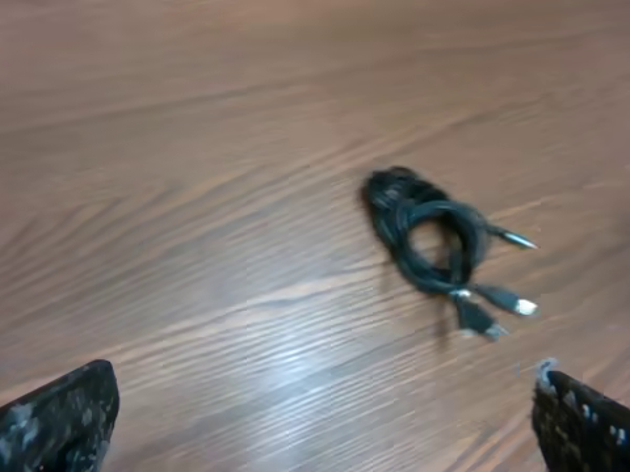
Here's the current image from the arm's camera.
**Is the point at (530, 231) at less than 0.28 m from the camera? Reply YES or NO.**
NO

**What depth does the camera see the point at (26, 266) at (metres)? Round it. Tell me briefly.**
0.33 m.

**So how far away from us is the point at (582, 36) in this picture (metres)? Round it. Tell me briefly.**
It's about 0.57 m away.

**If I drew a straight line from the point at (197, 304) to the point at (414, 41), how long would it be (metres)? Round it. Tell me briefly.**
Somewhere around 0.39 m.

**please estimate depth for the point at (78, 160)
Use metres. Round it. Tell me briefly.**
Looks like 0.37 m.

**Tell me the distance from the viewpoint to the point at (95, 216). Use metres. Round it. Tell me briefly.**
Looks like 0.35 m.

